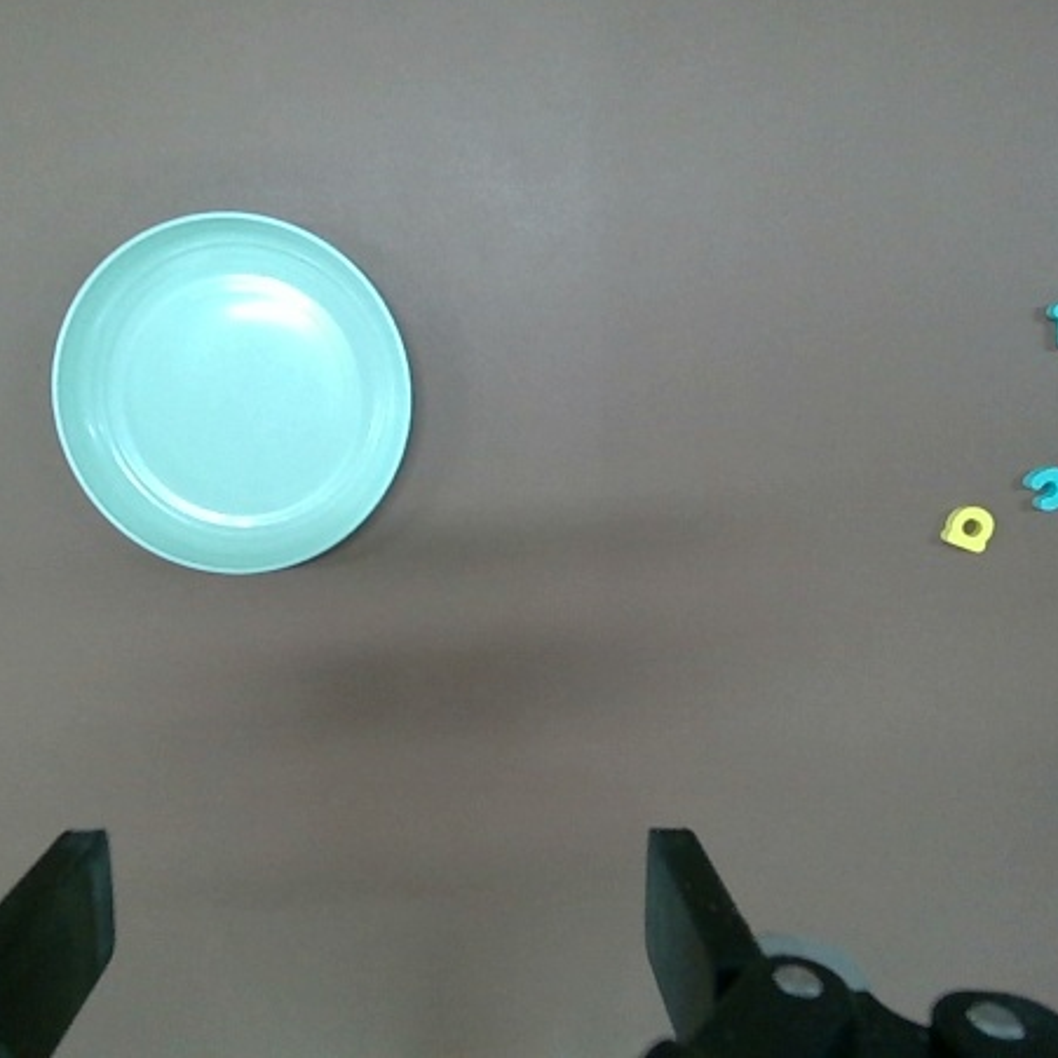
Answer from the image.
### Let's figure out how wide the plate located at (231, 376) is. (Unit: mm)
roughly 199 mm

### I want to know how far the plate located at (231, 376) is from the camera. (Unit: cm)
roughly 51.5 cm

